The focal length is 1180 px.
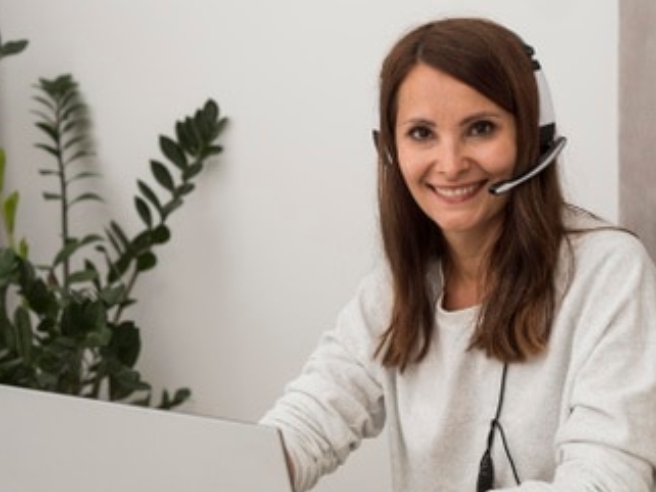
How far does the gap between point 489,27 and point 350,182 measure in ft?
3.49

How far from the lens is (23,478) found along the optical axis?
1.13 meters

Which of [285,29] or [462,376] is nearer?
[462,376]

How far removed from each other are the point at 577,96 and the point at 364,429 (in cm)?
84

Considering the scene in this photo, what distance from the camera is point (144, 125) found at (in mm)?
2853

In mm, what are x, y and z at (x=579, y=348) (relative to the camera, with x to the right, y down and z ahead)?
(300, 122, 1386)

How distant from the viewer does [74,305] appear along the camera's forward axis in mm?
2533

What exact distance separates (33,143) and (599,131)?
62.1 inches

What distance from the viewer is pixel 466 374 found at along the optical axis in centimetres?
149

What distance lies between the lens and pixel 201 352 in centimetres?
284

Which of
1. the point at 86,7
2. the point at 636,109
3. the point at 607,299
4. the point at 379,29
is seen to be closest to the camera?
the point at 607,299

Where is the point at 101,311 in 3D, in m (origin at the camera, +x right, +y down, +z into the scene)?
(-0.48, 0.14, 2.55)

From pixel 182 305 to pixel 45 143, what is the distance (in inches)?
22.7

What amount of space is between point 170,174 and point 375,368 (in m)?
1.26

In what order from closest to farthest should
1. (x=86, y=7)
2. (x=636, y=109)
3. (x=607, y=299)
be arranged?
(x=607, y=299)
(x=636, y=109)
(x=86, y=7)

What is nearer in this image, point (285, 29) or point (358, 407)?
point (358, 407)

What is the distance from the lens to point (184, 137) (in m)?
2.65

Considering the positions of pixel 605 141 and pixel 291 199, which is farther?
pixel 291 199

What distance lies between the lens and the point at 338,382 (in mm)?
1582

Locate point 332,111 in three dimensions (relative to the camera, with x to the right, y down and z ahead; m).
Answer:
(0.01, -0.28, 2.49)

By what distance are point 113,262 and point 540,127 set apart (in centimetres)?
170

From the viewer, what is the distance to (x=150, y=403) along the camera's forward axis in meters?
2.91

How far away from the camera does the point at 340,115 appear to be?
8.13 ft
